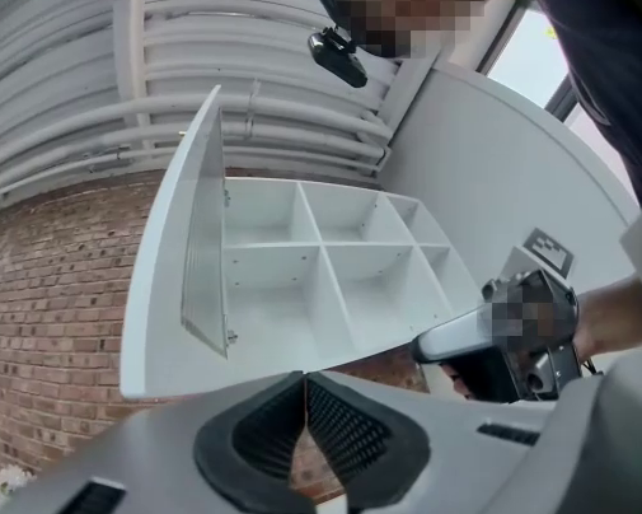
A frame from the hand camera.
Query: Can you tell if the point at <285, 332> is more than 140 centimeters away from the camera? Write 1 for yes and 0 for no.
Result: 0
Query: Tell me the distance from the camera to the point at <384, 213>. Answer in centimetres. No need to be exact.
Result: 89
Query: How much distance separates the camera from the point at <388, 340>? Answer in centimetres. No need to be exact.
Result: 71
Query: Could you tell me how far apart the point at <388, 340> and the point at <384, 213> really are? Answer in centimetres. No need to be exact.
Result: 57
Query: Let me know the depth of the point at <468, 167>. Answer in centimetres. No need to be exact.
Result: 101
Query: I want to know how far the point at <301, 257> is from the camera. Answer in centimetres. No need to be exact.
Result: 58
